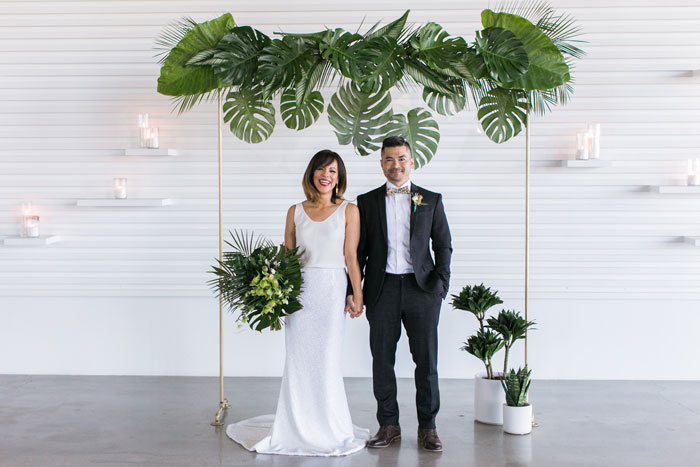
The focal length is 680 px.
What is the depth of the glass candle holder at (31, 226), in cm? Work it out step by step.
Edges: (31, 215), (31, 238)
Physical span: about 17.4 cm
Span in pixels = 238 - 215 = 23 px
Distance = focal length * physical span / span in pixels = 680 * 17.4 / 23 = 514.4 cm
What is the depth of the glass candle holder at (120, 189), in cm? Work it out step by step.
Edges: (120, 177), (120, 199)
Physical span: about 16.3 cm
Span in pixels = 199 - 177 = 22 px
Distance = focal length * physical span / span in pixels = 680 * 16.3 / 22 = 503.8 cm
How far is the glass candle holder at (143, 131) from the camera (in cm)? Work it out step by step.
Edges: (143, 113), (143, 148)
Physical span: about 26.0 cm
Span in pixels = 148 - 113 = 35 px
Distance = focal length * physical span / span in pixels = 680 * 26.0 / 35 = 505.1 cm
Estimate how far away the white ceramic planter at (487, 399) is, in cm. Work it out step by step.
Edges: (497, 374), (497, 425)
Physical span: about 32.0 cm
Span in pixels = 425 - 374 = 51 px
Distance = focal length * physical span / span in pixels = 680 * 32.0 / 51 = 426.7 cm
